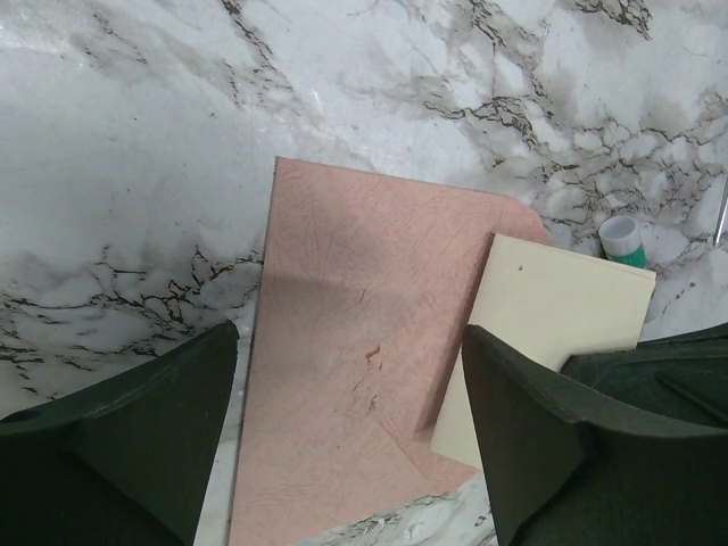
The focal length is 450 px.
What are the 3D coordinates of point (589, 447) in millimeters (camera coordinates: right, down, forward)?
(32, 25, 65)

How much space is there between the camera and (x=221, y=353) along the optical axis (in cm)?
13.4

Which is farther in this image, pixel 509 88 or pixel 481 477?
pixel 481 477

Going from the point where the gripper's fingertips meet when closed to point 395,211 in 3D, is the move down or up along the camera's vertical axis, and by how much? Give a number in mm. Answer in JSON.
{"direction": "up", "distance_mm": 45}

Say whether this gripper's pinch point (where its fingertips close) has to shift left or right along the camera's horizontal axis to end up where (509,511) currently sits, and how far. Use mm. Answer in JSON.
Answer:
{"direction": "right", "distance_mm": 39}

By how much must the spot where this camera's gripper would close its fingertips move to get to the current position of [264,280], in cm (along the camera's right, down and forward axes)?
(-2.9, -1.8, 0.4)

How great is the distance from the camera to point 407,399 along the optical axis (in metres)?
0.208

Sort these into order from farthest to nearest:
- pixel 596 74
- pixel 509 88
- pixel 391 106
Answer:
pixel 596 74 → pixel 509 88 → pixel 391 106

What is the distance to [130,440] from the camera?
8.3 centimetres

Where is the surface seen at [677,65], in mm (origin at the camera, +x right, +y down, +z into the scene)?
(171, -118, 244)

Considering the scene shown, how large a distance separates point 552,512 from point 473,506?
22.5cm

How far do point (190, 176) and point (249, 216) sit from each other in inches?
0.86

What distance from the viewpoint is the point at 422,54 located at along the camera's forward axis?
159 millimetres

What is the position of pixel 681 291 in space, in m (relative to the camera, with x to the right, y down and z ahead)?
(0.243, 0.010, 0.341)

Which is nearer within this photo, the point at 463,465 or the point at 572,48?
the point at 572,48

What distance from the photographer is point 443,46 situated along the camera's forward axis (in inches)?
6.38

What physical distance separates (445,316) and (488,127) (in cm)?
8.4

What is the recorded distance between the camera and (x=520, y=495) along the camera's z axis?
94 mm

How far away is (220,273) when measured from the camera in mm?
145

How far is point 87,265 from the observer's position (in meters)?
0.124

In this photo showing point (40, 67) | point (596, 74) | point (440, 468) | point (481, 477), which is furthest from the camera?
point (481, 477)

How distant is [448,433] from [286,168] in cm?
14.3

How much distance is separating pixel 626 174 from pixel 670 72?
0.059 m

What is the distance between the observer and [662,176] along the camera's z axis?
27.2 cm

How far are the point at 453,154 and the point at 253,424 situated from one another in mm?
132

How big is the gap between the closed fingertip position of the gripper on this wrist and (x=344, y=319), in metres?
0.026

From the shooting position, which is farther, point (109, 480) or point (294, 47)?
point (294, 47)
